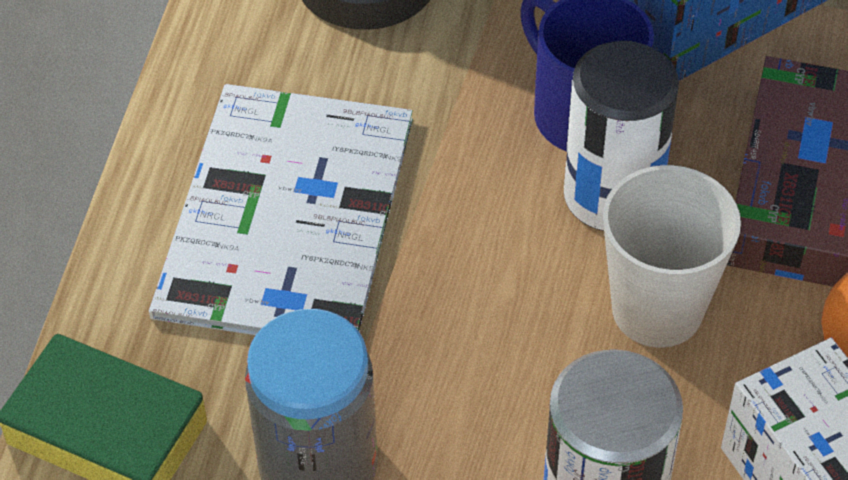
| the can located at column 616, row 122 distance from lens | 119 centimeters |
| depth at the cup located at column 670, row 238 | 123 centimeters |
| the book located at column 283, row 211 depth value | 128 centimeters |
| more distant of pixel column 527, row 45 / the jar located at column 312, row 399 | pixel column 527, row 45 |
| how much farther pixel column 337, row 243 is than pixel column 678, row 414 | 20 centimeters |
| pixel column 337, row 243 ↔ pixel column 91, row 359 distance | 18 centimeters |
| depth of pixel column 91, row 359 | 118 centimeters |
